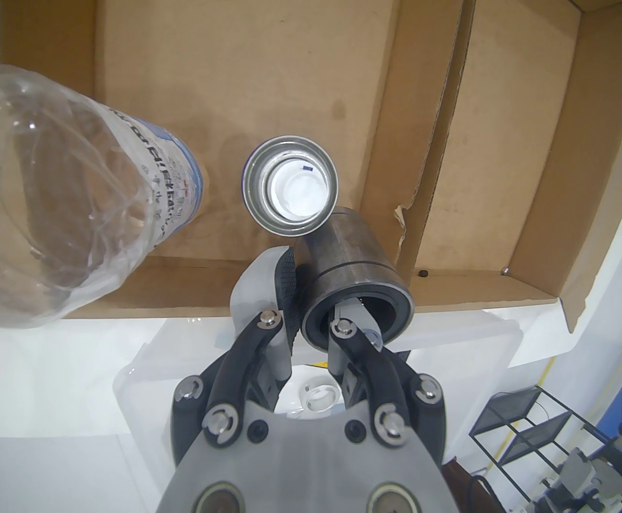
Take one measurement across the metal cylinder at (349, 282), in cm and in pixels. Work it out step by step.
True size ≈ 5.0 cm
Endpoints: (300, 313), (387, 259)
Size in the image = √((387 - 300)² + (313 - 259)²) = 102 px
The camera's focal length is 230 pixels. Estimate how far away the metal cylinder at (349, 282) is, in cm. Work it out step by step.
Distance from the camera = focal length · true size / size in the image = 230 · 5.0 / 102 = 11.3 cm
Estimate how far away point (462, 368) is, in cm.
24.1
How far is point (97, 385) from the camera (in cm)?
21.7
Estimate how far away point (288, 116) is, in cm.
17.2
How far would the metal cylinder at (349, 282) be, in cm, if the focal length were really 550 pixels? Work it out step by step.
Distance from the camera = focal length · true size / size in the image = 550 · 5.0 / 102 = 27.0 cm
